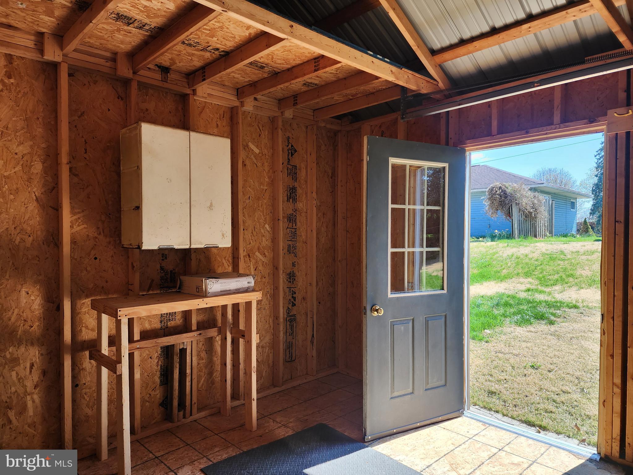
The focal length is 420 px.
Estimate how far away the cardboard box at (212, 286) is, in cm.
293.7
